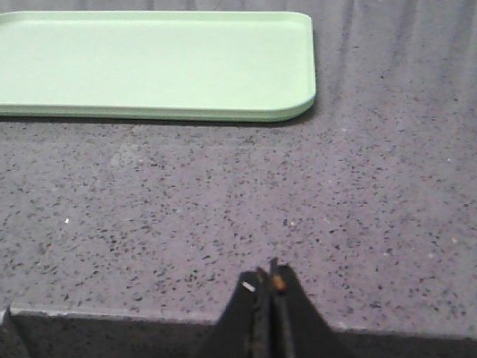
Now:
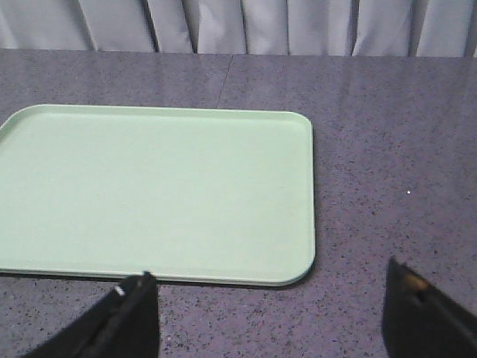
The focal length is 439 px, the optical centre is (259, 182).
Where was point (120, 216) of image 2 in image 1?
[94, 78]
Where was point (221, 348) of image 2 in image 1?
[203, 167]
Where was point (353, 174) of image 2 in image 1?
[358, 54]
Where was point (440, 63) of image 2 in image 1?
out of view
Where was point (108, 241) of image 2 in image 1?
[78, 94]
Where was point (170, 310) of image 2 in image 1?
[144, 141]
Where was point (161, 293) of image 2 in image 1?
[134, 130]
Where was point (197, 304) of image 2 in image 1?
[177, 137]
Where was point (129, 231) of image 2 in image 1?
[103, 87]
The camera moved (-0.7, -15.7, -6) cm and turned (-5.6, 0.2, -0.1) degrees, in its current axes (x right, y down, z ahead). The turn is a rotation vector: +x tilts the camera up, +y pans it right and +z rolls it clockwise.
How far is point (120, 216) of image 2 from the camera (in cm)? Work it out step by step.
Match in image 1: (94, 78)
Lens distortion: small
Without the rotation = (94, 78) rotated by (5.6, -0.2, 0.1) degrees = (88, 31)
Shift in y = 31 - 216 = -185 px
Pixels from centre = 31 - 182 = -151 px
Depth = (focal length * move down - pixels from centre * move ahead) / shift = (439 * (-15.7) - (-151) * (-6)) / (-185) = (-6892.3 - 906) / (-185) = -7798.3 / (-185) = 42.2 cm
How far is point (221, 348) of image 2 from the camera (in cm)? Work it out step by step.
Match in image 1: (203, 167)
Lens distortion: small
Without the rotation = (203, 167) rotated by (5.6, -0.2, 0.1) degrees = (201, 124)
Shift in y = 124 - 348 = -224 px
Pixels from centre = 124 - 182 = -58 px
Depth = (focal length * move down - pixels from centre * move ahead) / shift = (439 * (-15.7) - (-58) * (-6)) / (-224) = (-6892.3 - 348) / (-224) = -7240.3 / (-224) = 32.3 cm
